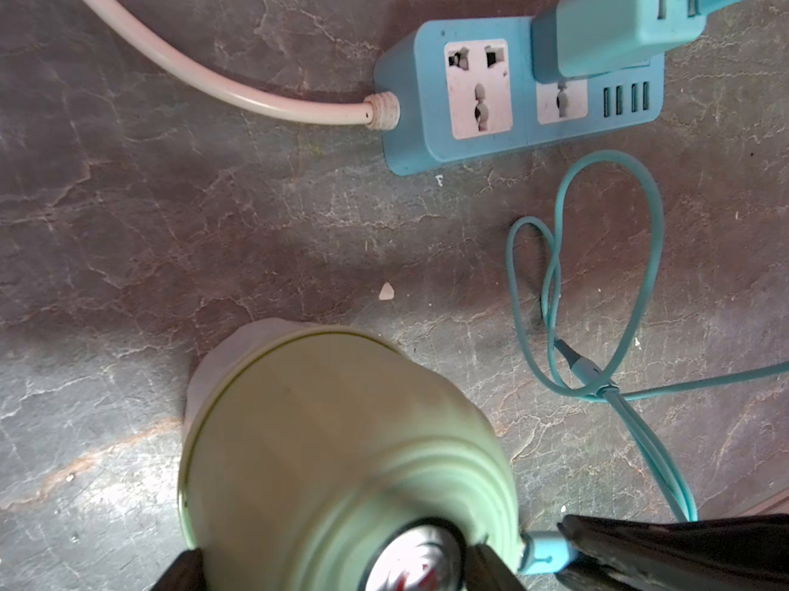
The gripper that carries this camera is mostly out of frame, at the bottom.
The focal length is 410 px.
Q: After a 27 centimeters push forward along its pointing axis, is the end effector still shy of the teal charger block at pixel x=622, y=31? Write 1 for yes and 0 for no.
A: 0
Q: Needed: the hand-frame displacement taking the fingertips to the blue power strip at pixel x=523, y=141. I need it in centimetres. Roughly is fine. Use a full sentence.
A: In gripper coordinates, the offset from the fingertips to the blue power strip at pixel x=523, y=141 is 9 centimeters right, 8 centimeters up and 14 centimeters forward.
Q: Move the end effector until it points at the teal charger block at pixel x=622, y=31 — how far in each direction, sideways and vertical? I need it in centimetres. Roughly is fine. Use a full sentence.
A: Aligning the claw with the teal charger block at pixel x=622, y=31 in the gripper's own frame takes 10 centimeters right and 11 centimeters up.
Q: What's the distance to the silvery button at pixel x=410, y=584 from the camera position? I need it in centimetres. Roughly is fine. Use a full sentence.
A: Looking through the camera, the silvery button at pixel x=410, y=584 is about 9 centimeters away.
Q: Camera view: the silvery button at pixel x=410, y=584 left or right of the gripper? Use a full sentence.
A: With respect to the fingers, the silvery button at pixel x=410, y=584 is located on the right.
